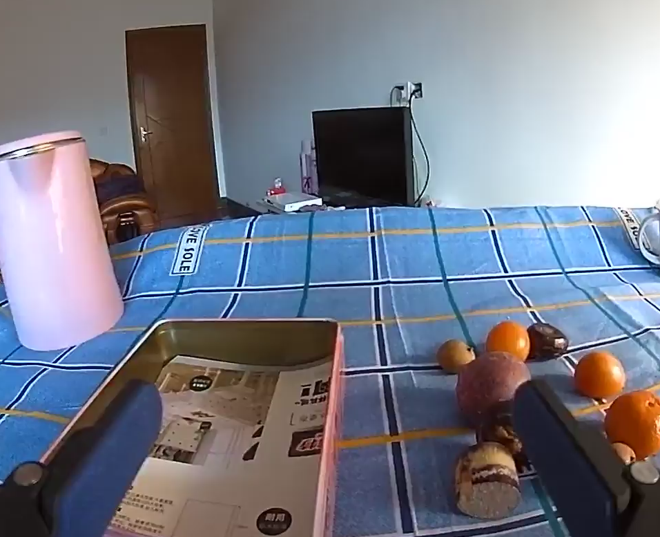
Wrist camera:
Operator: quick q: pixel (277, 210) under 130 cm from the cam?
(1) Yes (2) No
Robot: 2
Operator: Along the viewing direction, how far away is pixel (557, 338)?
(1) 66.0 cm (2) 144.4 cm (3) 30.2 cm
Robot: 3
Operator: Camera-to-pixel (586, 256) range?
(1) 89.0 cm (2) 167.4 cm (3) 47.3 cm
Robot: 3
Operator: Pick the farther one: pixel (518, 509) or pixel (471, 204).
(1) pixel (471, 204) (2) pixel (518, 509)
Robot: 1
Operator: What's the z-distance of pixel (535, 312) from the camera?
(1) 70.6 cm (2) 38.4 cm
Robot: 2
